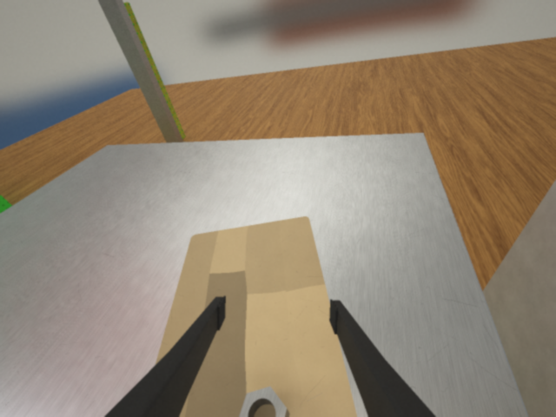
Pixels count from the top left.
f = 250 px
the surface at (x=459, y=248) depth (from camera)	33.2 centimeters
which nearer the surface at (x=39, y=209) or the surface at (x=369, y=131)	the surface at (x=39, y=209)
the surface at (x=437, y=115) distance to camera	203.8 centimeters
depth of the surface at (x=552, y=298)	57.5 centimeters
